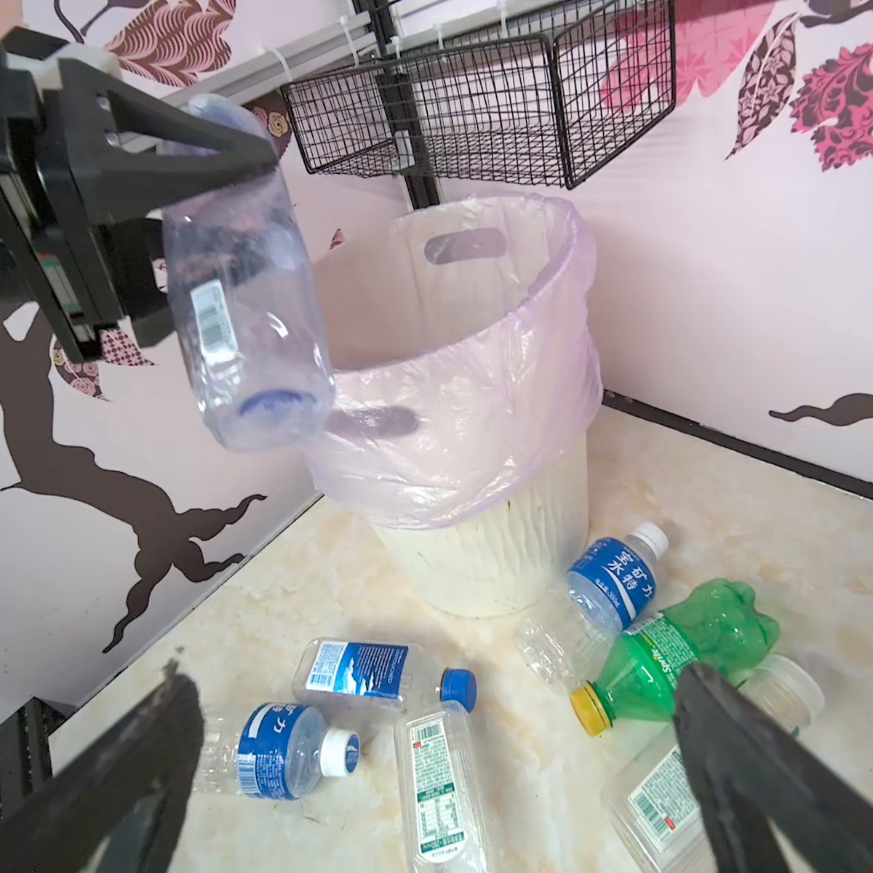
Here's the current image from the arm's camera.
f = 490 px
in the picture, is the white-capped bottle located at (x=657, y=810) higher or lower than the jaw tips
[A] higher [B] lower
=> [B]
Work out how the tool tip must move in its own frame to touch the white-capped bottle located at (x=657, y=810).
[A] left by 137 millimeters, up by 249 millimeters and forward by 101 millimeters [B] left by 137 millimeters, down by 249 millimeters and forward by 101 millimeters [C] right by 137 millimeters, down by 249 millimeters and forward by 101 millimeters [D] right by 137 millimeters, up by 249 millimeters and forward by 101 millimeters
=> [C]
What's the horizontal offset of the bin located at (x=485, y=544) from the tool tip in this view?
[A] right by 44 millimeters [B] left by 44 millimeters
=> [A]
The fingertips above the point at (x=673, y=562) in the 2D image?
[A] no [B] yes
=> [A]
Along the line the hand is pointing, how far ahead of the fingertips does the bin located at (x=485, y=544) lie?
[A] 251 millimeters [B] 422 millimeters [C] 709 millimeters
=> [A]
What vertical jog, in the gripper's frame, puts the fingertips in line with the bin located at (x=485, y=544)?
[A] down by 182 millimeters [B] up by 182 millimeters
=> [A]
